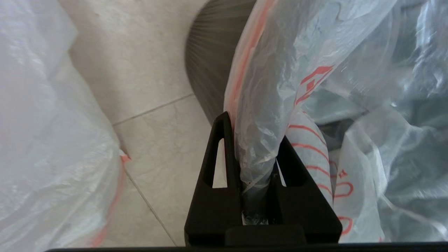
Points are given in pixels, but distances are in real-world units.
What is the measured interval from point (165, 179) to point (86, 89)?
21.3cm

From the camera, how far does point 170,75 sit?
35.9 centimetres

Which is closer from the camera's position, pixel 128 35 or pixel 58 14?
pixel 58 14

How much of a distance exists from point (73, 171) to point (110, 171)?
0.125ft

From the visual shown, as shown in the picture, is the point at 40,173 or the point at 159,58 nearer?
the point at 40,173

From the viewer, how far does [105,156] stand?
0.846 feet

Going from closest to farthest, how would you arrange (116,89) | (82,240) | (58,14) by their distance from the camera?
(58,14), (82,240), (116,89)

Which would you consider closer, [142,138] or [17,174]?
[17,174]

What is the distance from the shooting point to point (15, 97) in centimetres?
20.0

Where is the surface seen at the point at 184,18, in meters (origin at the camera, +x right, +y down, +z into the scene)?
(-0.058, -0.163, 0.333)

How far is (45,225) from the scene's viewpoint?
0.785ft

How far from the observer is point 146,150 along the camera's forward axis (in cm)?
37.1

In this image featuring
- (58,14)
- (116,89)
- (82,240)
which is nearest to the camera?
(58,14)

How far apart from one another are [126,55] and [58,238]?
244mm

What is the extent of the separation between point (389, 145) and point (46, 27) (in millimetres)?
319

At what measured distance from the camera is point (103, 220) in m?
0.28

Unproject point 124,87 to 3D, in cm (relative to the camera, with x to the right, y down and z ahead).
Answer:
(-15.0, -6.3, 34.3)

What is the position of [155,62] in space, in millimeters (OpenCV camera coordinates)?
(-104, -100, 345)

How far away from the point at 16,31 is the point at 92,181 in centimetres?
15.7

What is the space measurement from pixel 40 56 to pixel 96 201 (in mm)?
162

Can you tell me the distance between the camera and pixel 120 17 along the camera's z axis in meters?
0.31

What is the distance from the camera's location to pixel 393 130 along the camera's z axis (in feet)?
0.66

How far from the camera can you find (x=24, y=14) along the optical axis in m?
0.18
